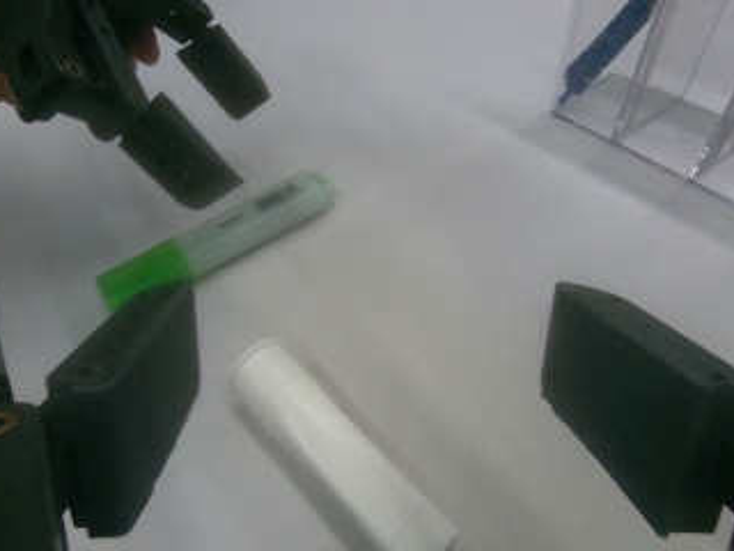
<question>What's the depth to point <285, 354>, in millimetres? No need to be exact. Reply in plain English.</question>
<answer>The camera depth at point <285, 354> is 177 mm.</answer>
<question>How far off is point <115, 398> from whoever took this picture, in millimetres? No need to be exact. Reply in plain English.</question>
<answer>Measured from the camera, point <115, 398> is 63 mm away.</answer>
<question>Please compute the straight-line distance between point <453, 510> and point <365, 295>. [millimetres] No need to be exact. Reply in plain English.</question>
<answer>The direct distance between point <453, 510> and point <365, 295> works out to 92 mm.</answer>
<question>Distance from camera to point <453, 510>: does it exceed 200 mm? Write 1 for yes and 0 for no.</question>
<answer>0</answer>
<question>How far would I have to move to get from point <707, 189> to point <336, 375> in a straight line, in millimetres? No need to be exact. Reply in plain English.</question>
<answer>The distance separating point <707, 189> and point <336, 375> is roughly 193 mm.</answer>
<question>Does point <707, 189> lie farther from the camera than point <336, 375>? Write 1 for yes and 0 for no.</question>
<answer>1</answer>
<question>What distance is point <537, 141> from the camera at, in millimetres? No need to be exact. Reply in plain English.</question>
<answer>Point <537, 141> appears at a camera distance of 278 mm.</answer>
<question>At what distance from the camera does point <365, 295> appear, in millimetres? No need to be exact. Reply in plain English.</question>
<answer>The camera depth at point <365, 295> is 219 mm.</answer>
